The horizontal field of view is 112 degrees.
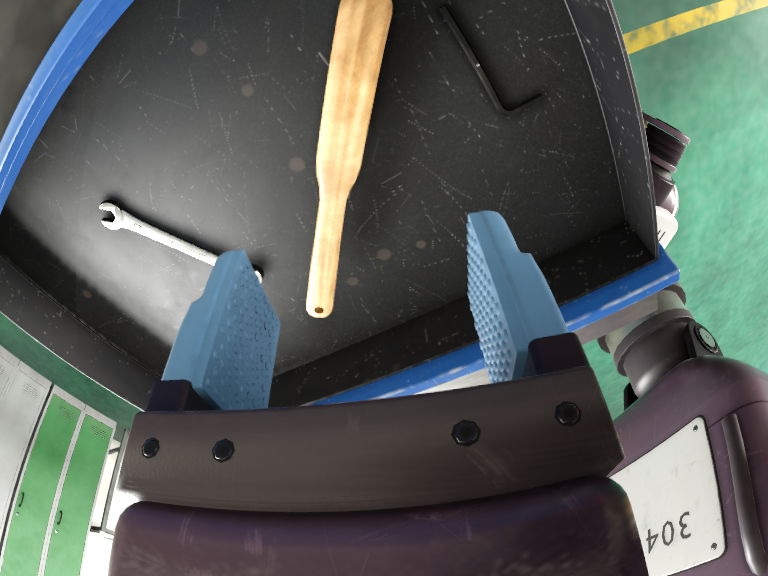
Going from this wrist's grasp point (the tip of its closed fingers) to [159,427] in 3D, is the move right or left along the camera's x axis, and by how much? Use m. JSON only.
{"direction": "left", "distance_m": 0.039}

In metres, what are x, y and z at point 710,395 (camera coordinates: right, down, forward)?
(0.294, 0.097, 0.258)

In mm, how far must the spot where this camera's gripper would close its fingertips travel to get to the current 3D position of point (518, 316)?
61

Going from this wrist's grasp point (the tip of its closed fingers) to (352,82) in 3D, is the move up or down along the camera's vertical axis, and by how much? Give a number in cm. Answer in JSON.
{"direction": "up", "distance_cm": 11.7}

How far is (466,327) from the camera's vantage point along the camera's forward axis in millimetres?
366

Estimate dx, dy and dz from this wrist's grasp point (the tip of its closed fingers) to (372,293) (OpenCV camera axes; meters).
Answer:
(-0.004, 0.010, 0.253)

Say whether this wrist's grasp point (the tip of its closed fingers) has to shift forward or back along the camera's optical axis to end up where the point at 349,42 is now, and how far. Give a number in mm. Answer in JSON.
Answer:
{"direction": "forward", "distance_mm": 62}

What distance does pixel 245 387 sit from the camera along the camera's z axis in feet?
0.346

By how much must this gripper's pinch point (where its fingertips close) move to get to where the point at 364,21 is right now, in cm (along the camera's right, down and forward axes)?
(-0.4, -14.4, 5.3)

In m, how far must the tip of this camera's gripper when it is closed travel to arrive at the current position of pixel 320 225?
0.160

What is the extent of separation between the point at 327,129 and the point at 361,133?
2.2cm

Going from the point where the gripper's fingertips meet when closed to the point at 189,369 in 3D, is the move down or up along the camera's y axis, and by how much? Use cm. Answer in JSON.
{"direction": "down", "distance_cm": 2.4}

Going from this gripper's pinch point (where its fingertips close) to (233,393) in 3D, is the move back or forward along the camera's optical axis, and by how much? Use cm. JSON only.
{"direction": "back", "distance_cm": 3.3}

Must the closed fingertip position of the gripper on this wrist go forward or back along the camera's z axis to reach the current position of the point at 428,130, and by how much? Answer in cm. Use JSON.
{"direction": "forward", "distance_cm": 13.9}

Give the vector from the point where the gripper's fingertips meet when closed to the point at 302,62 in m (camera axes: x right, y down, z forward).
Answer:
(-0.047, -0.146, 0.098)

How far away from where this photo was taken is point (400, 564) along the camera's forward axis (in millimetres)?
46

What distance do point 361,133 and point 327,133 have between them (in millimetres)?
21

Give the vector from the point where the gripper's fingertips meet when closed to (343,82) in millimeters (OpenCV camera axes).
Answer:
(-17, -117, 79)

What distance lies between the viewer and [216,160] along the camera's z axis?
275mm

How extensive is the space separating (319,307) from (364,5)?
0.810ft
